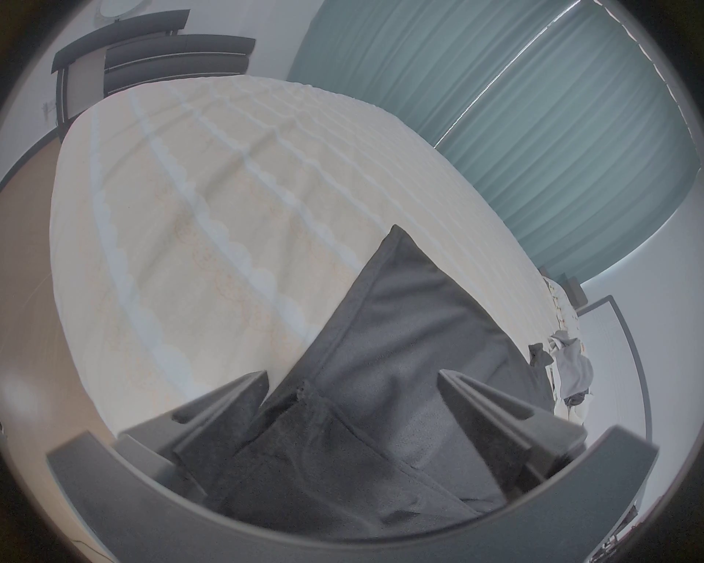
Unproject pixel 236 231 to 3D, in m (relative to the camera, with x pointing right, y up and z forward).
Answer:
(-0.089, 0.039, 0.131)

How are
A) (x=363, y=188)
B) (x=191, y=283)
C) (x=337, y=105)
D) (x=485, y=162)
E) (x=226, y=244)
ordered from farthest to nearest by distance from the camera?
1. (x=485, y=162)
2. (x=337, y=105)
3. (x=363, y=188)
4. (x=226, y=244)
5. (x=191, y=283)

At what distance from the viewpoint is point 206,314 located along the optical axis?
98mm

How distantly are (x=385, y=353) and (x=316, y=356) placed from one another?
0.055 m

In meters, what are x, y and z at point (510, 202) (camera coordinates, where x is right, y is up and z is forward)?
(1.190, 0.591, 1.101)

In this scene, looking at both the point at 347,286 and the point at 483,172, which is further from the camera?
the point at 483,172

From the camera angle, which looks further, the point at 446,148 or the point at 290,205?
the point at 446,148

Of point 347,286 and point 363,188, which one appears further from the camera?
point 363,188

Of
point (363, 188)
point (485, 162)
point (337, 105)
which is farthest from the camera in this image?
point (485, 162)

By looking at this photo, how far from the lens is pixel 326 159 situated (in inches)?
9.43

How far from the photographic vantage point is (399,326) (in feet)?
0.524

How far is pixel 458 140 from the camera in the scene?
1.056 metres

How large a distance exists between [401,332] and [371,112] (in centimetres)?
89.8

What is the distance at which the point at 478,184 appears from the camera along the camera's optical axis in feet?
3.820

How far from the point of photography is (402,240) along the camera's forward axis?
0.698ft

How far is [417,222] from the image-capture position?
0.885 ft

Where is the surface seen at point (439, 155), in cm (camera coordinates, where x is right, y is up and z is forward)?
(47.3, 67.7, 85.2)

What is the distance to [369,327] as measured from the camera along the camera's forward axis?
0.145m

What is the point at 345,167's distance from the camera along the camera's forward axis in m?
0.252

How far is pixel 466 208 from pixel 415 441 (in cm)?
59.8

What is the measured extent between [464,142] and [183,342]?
5.486 ft

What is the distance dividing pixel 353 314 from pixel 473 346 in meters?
0.161

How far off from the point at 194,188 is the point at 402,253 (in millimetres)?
213
